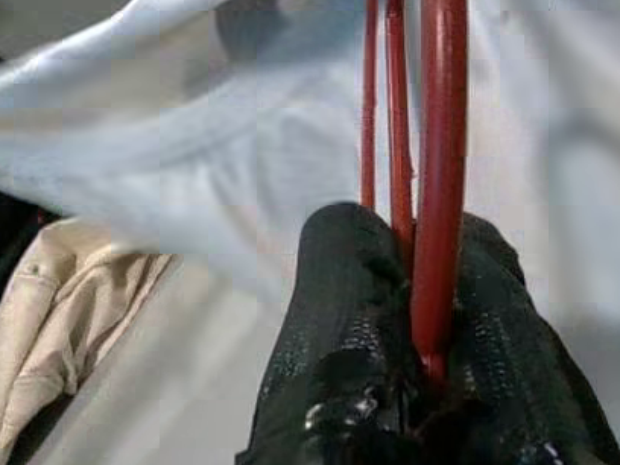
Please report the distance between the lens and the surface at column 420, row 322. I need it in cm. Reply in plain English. Maybe 6.5 cm.
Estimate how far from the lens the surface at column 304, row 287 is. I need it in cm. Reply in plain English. That's 7.1 cm.
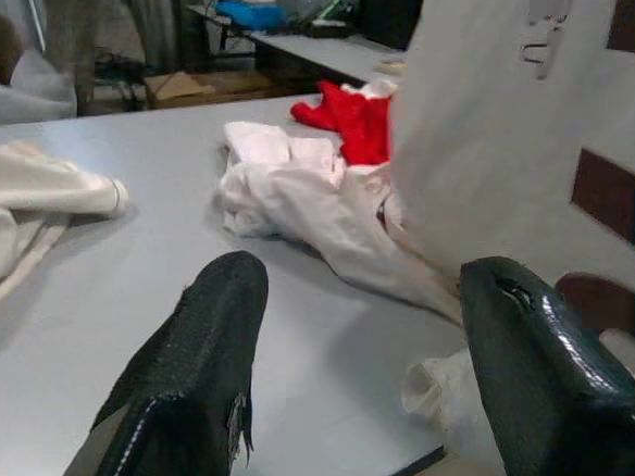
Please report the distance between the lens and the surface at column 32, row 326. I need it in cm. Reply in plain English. Maybe 31.1 cm.
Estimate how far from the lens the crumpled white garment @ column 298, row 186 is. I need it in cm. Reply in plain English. That's 41.6 cm.
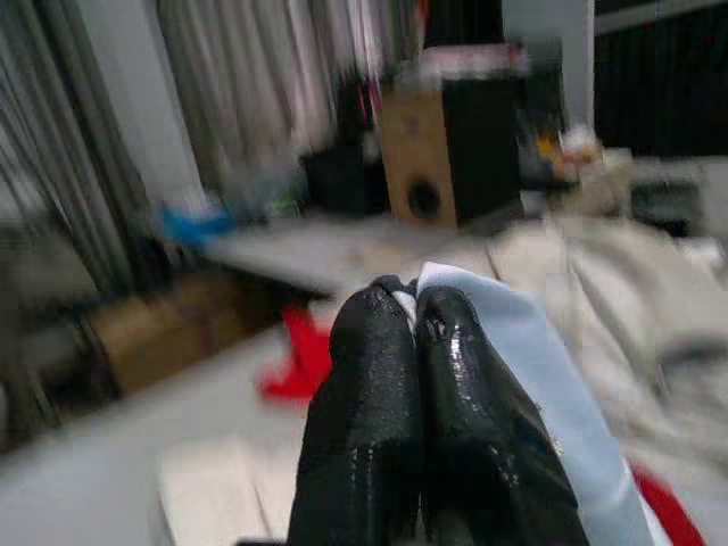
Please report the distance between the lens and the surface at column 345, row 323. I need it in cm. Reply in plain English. Maybe 8.0 cm.
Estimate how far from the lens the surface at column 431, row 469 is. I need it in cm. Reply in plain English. That's 6.3 cm.
